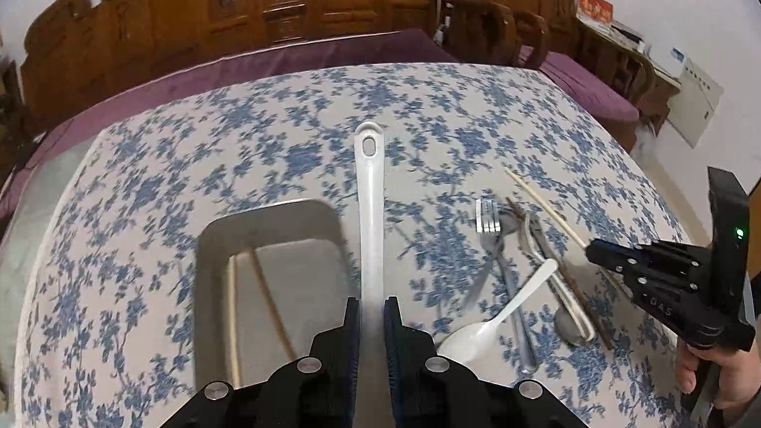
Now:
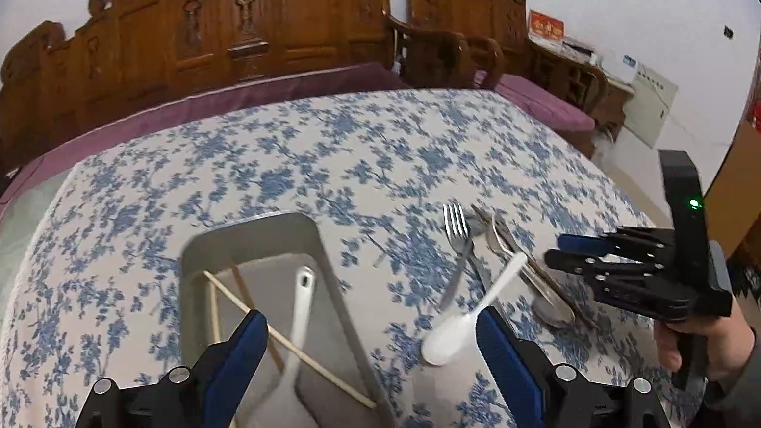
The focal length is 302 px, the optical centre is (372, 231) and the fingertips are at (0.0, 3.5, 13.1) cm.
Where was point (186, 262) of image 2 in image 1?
[204, 243]
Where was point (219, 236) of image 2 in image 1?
[238, 219]
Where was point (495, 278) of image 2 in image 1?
[522, 284]
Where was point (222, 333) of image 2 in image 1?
[238, 317]
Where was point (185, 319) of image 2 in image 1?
[201, 301]
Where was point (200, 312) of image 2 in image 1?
[216, 295]
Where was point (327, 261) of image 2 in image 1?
[348, 252]
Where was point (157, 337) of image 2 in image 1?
[174, 318]
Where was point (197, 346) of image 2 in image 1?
[212, 329]
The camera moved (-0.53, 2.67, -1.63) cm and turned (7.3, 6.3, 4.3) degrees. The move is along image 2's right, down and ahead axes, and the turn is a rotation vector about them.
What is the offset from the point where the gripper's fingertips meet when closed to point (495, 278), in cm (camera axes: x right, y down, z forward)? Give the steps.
Match in image 1: (522, 284)
Lens distortion: noticeable, but triangulation still works here
With the camera's turn undone = (522, 284) rotated by (-7.3, -6.3, -4.3) degrees = (491, 311)
Disparity in y = 311 − 278 = 33 px
Pixels from centre = 311 − 231 = 80 px
Depth = (focal length × move down − pixels from centre × move ahead) / disparity = (302 × 2.67 − 80 × (-1.63)) / 33 = (806.34 − (-130.4)) / 33 = 936.74 / 33 = 28.4 cm
Right of the camera ≈ 12.4 cm
Down from the camera ≈ 4.8 cm
Offset = (right, down, depth) − fingertips = (12.4, 4.8, 28.4) − (0.0, 3.5, 13.1) = (12.4, 1.3, 15.3) cm
Between the fingers? no
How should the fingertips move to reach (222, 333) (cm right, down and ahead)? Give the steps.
Match in image 1: (238, 317)
Lens distortion: noticeable, but triangulation still works here
With the camera's turn undone = (238, 317) rotated by (-7.3, -6.3, -4.3) degrees = (197, 379)
Disparity in y = 379 − 333 = 46 px
Pixels from centre = 379 − 231 = 148 px
Depth = (focal length × move down − pixels from centre × move ahead) / disparity = (302 × 2.67 − 148 × (-1.63)) / 46 = (806.34 − (-241.24)) / 46 = 1047.58 / 46 = 22.8 cm
Right of the camera ≈ -13.0 cm
Down from the camera ≈ 8.8 cm
Offset = (right, down, depth) − fingertips = (-13.0, 8.8, 22.8) − (0.0, 3.5, 13.1) = (-13.0, 5.3, 9.7) cm
Between the fingers? no
